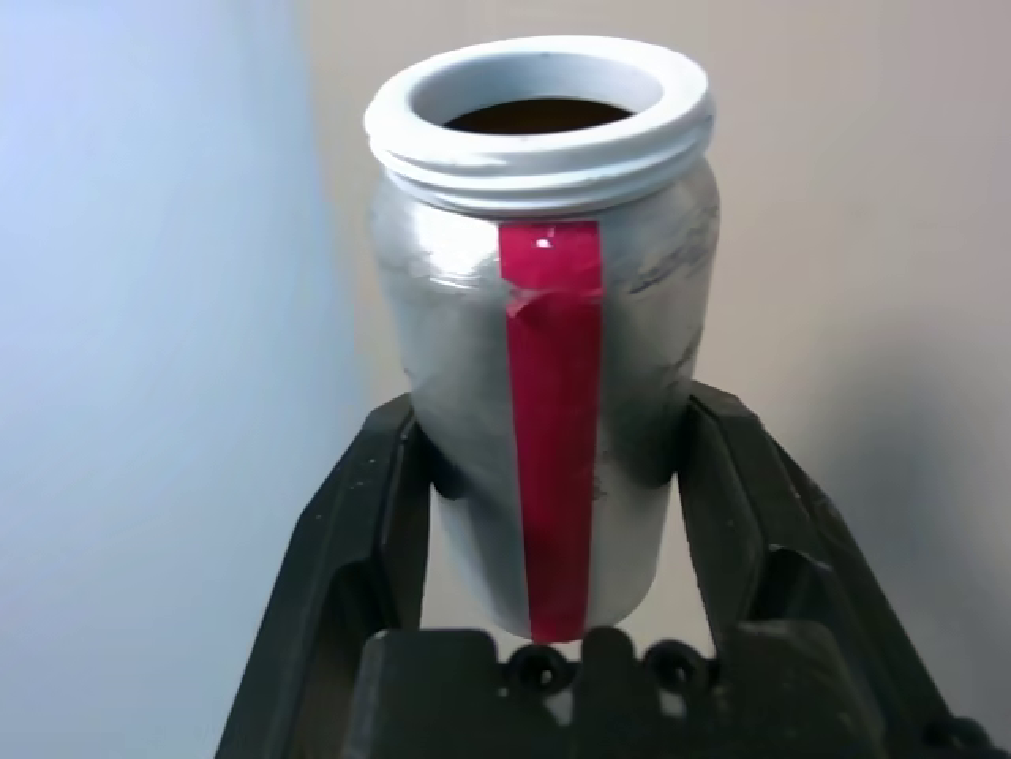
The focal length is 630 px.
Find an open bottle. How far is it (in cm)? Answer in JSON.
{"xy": [545, 317], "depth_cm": 7.6}
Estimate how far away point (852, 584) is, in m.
0.073
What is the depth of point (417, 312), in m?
0.083
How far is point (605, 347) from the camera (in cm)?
8.0
